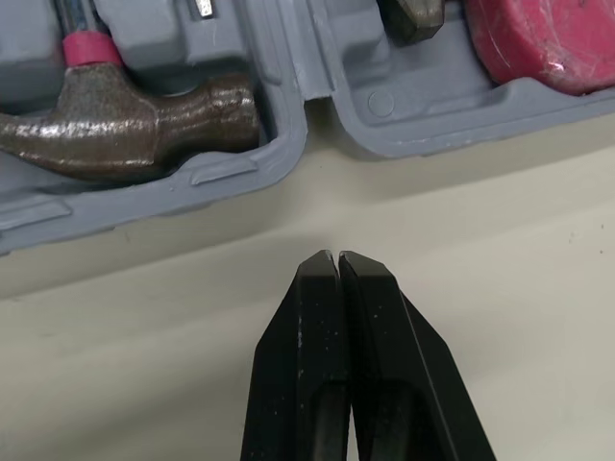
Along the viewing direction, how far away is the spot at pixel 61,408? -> 101 mm
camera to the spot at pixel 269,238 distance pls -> 109 mm
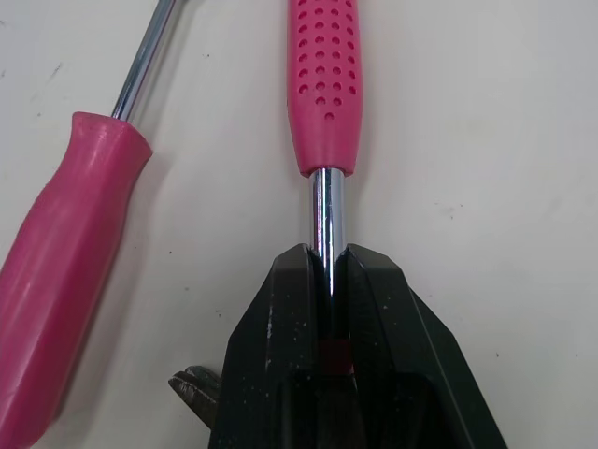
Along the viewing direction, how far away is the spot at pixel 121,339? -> 95 mm
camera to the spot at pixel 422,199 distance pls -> 104 mm
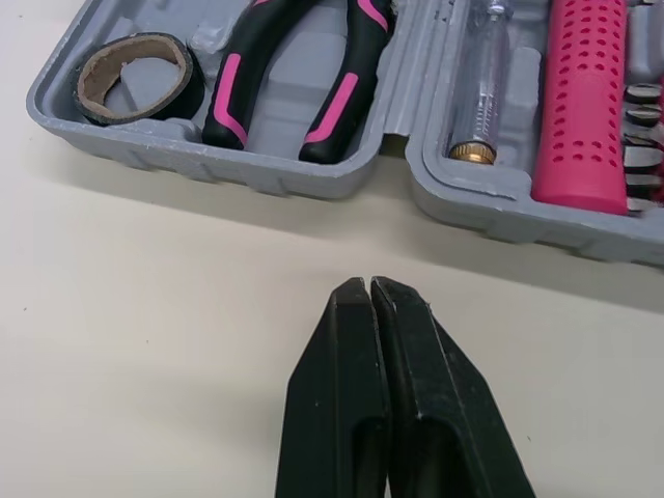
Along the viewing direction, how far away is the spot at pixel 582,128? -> 115 mm
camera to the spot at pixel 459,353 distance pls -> 69 mm
